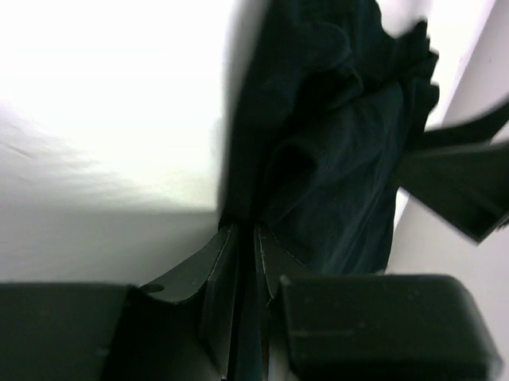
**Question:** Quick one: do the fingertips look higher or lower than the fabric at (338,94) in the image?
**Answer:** The fingertips are lower in the image.

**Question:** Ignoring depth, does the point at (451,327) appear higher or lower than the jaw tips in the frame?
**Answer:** The point at (451,327) is lower in the frame.

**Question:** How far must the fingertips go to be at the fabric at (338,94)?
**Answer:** Measured at the fingertips, my distance to the fabric at (338,94) is 8.4 cm.

